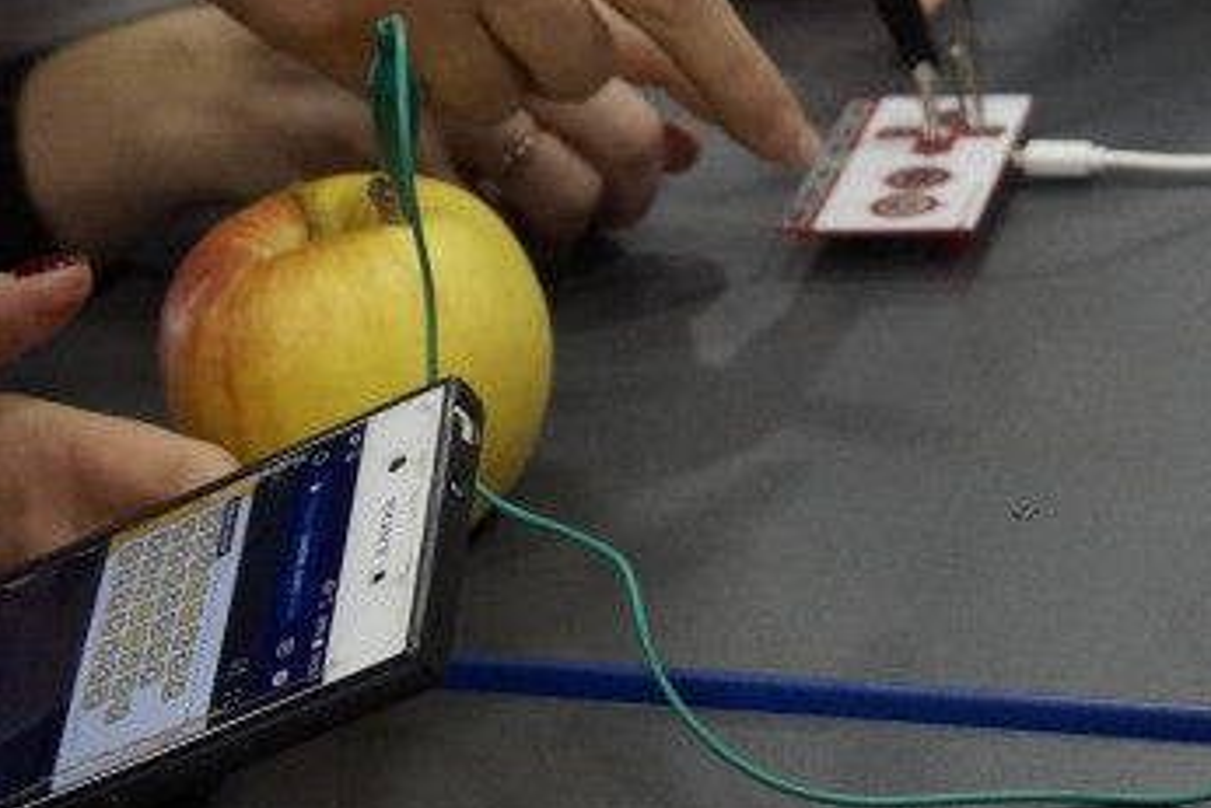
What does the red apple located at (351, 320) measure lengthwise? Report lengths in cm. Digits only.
7.7

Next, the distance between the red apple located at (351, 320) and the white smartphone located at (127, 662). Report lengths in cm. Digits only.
9.9

